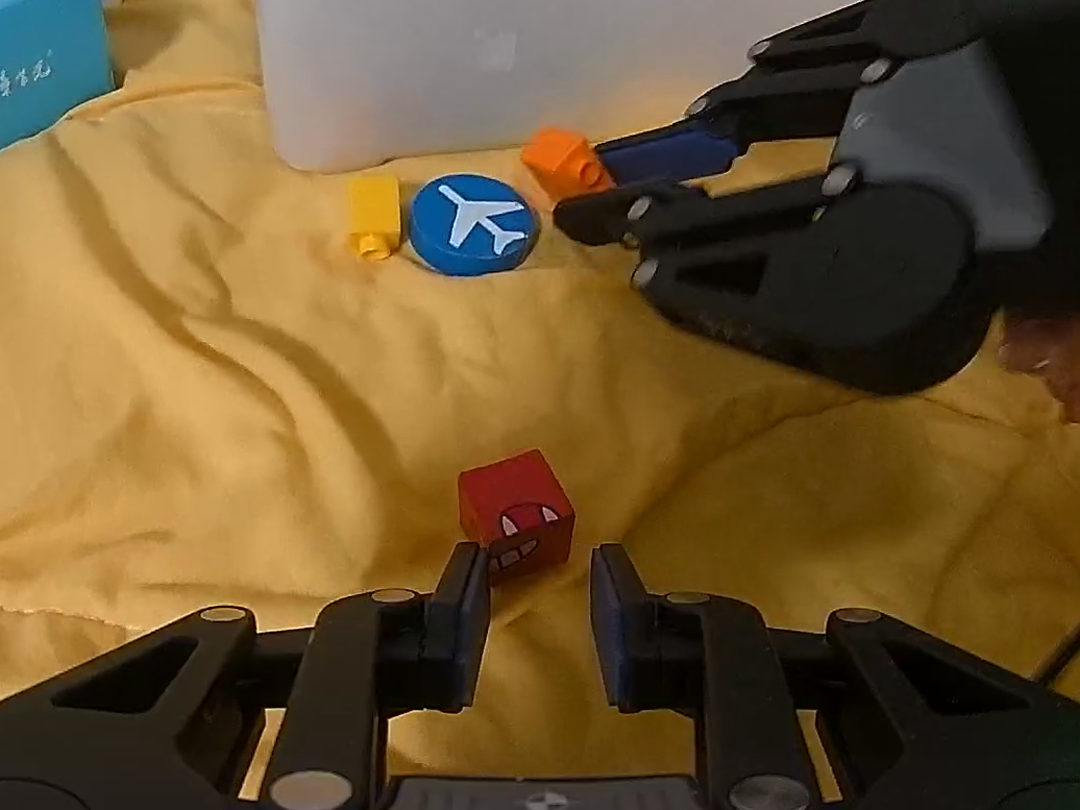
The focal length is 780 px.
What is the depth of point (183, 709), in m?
0.070
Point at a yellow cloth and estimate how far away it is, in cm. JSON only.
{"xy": [69, 375], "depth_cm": 18.1}
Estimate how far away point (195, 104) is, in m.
0.265
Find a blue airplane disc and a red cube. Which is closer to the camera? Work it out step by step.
Blue airplane disc: pixel (472, 226), depth ≈ 23.3 cm
Red cube: pixel (518, 508), depth ≈ 16.2 cm
Compare the depths: 16.2 < 23.3
Closer: red cube
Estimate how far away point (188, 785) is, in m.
0.057
